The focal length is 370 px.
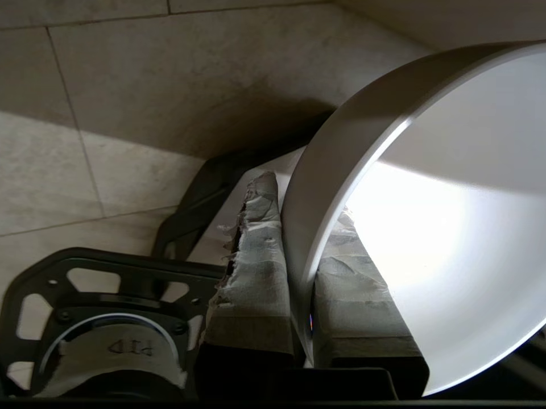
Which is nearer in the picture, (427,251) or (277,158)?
(427,251)

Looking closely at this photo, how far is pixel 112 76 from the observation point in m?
0.585

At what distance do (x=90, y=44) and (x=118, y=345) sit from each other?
0.510m

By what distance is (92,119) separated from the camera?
1.985ft

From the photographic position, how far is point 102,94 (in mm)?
592

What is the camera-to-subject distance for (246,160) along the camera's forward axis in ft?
1.580

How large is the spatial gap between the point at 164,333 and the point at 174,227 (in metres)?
0.239

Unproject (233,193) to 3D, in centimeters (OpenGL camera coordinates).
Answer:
(-5.2, 1.4, -48.4)

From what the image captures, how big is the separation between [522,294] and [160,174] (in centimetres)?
59.2

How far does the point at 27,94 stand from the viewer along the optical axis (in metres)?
0.562

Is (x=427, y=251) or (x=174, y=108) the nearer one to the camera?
(x=427, y=251)

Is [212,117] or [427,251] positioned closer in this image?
[427,251]

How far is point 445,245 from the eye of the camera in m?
0.224

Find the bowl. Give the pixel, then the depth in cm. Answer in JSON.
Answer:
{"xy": [464, 216], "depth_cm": 22.0}

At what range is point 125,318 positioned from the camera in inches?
10.07

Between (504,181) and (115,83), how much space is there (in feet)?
1.876

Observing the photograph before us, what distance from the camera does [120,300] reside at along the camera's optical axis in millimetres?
265

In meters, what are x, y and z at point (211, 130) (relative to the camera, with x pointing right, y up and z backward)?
(-0.113, 0.134, -0.669)
